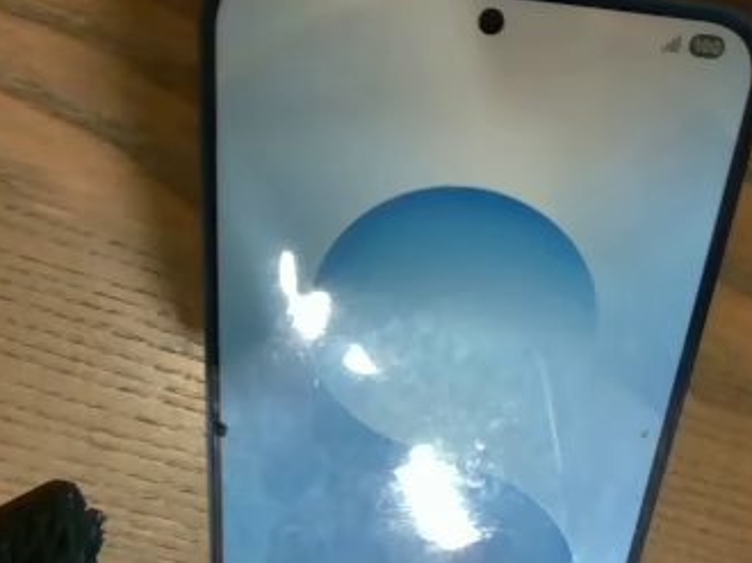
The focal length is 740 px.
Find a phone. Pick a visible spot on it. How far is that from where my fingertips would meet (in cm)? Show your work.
Where the fingertips would meet: pixel (446, 527), depth ≈ 9.5 cm
Phone: pixel (477, 142), depth ≈ 10.1 cm
Ahead = object depth - fingertip depth = 10.1 - 9.5 = 0.6 cm
Right of the fingertips ≈ 0.4 cm
Down from the fingertips ≈ -5.0 cm
Straight-line distance = √(ahead² + right² + down²) = √(0.6² + 0.4² + (-5.0)²) = 5.1 cm
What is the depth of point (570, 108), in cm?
9.9
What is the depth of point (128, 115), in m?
0.107
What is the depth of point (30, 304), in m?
0.119
